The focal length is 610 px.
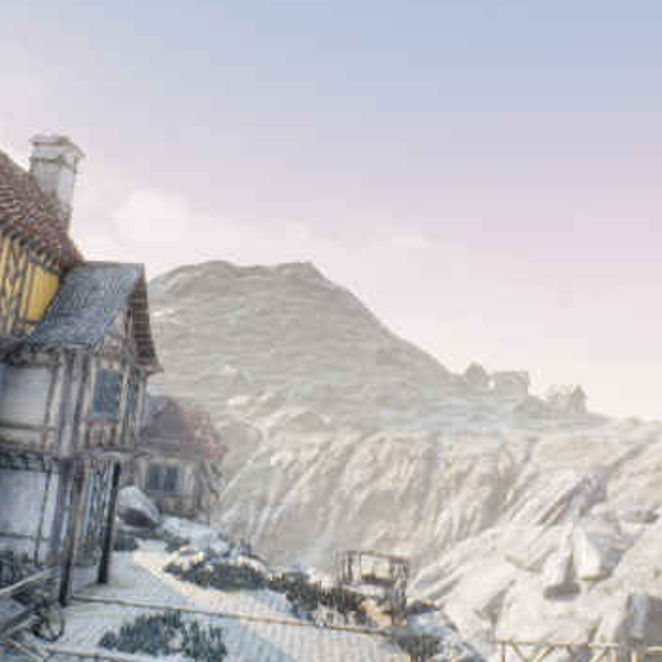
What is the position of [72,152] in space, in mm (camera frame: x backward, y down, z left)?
(-21275, -6726, 9769)

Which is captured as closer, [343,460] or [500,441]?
[343,460]

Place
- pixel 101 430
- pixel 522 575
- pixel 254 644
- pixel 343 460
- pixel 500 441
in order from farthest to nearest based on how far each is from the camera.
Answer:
pixel 500 441 → pixel 343 460 → pixel 522 575 → pixel 101 430 → pixel 254 644

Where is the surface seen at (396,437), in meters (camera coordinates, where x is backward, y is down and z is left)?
(-74.30, 12.16, -7.15)

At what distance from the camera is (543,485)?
200 feet

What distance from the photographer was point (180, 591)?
19580mm

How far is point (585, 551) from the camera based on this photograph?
131 feet

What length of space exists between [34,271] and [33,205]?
2570mm

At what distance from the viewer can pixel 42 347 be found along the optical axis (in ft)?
56.2

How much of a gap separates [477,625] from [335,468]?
27.9 metres

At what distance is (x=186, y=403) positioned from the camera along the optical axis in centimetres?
3541

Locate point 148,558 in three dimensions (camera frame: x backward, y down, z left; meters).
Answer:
(-23.04, 8.37, 6.93)

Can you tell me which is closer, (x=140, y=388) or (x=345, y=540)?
(x=140, y=388)

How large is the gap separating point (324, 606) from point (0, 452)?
10.7m

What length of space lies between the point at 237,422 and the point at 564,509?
4162 cm

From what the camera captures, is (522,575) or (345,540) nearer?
(522,575)

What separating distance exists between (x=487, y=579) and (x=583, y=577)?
8390 mm

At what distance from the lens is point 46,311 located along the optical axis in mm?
17983

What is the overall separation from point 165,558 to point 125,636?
8832 mm

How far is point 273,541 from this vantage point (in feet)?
183

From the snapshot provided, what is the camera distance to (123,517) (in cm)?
2767

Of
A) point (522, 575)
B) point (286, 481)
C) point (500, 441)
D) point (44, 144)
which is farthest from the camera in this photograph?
point (500, 441)

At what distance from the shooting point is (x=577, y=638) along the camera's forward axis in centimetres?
3542
